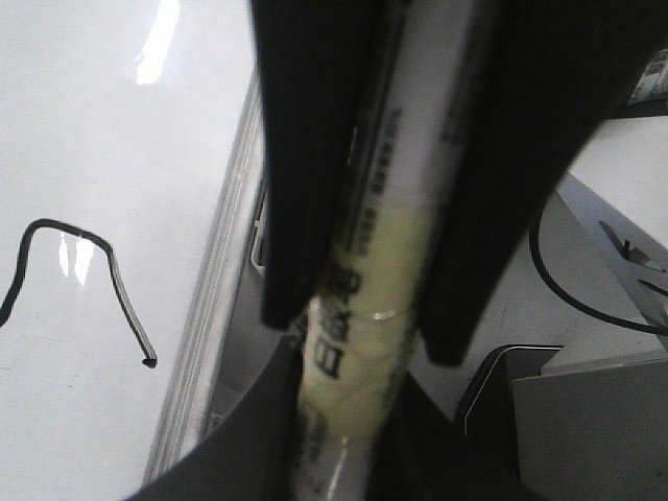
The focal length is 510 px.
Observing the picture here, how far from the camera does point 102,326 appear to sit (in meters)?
0.205

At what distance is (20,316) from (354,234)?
0.550ft

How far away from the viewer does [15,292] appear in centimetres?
19.1

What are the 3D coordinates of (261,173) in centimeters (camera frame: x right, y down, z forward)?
(-3.9, -3.0, 27.3)

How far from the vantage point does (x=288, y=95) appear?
63 mm

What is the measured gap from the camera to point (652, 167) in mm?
379

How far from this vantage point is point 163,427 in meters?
0.206

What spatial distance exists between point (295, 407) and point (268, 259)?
2.7 cm

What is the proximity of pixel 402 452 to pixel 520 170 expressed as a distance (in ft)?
0.134

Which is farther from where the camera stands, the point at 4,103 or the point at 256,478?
the point at 4,103

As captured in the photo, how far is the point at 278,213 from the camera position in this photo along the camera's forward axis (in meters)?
0.070

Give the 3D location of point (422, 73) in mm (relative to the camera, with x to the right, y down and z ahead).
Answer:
(10, -19, 62)

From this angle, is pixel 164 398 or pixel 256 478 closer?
pixel 256 478

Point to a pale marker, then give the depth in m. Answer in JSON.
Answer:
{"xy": [366, 346], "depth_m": 0.078}

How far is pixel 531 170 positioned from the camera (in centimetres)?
6.5

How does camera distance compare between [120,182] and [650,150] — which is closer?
[120,182]

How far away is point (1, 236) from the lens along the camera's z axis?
19.2cm

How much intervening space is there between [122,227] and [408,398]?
17.2 cm
